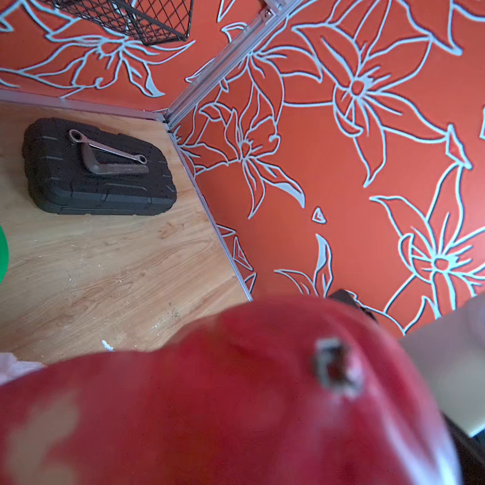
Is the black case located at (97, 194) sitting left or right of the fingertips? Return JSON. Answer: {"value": "left"}
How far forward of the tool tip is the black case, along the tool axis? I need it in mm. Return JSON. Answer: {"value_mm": 359}
